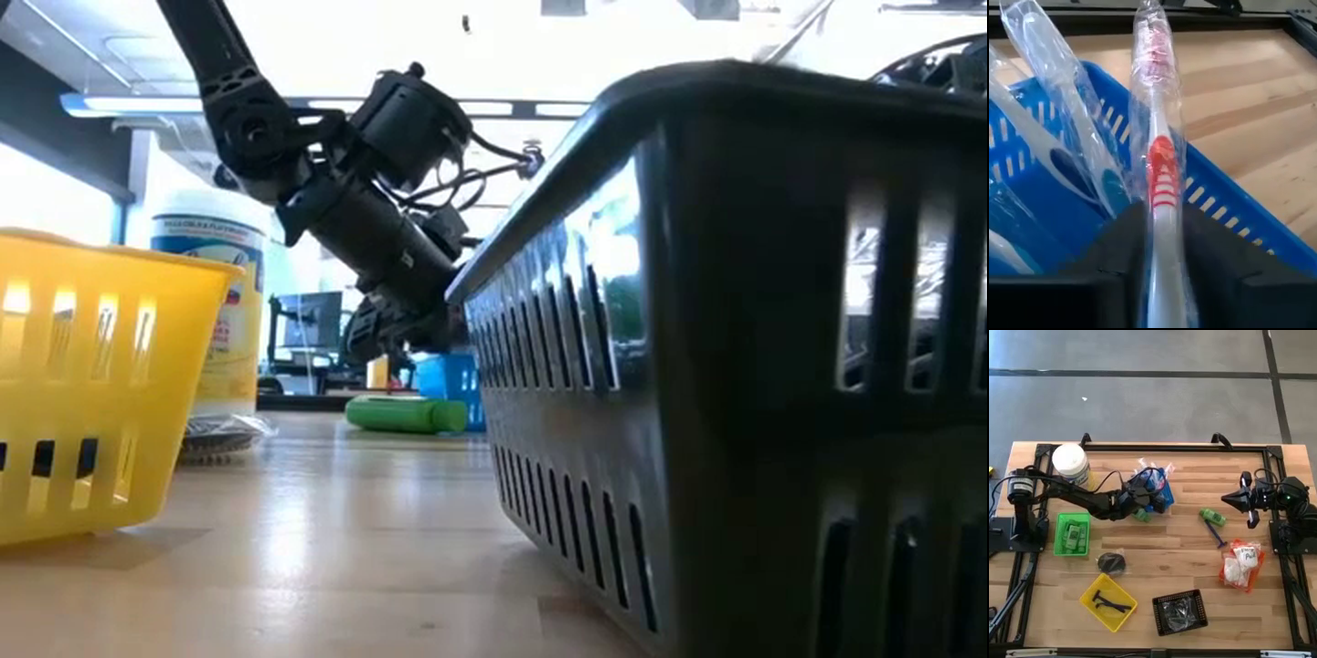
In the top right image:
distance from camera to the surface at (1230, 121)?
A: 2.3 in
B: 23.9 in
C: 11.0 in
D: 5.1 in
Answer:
C
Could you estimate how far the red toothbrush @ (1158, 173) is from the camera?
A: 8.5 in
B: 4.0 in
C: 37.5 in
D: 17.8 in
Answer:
B
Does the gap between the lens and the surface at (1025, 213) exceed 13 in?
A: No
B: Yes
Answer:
A
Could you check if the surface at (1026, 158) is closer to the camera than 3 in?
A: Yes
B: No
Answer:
B
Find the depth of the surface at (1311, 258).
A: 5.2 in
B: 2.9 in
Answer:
A
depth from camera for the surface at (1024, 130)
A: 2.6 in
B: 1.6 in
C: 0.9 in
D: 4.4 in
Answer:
D
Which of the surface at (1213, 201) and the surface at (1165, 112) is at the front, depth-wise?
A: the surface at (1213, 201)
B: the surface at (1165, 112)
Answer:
B
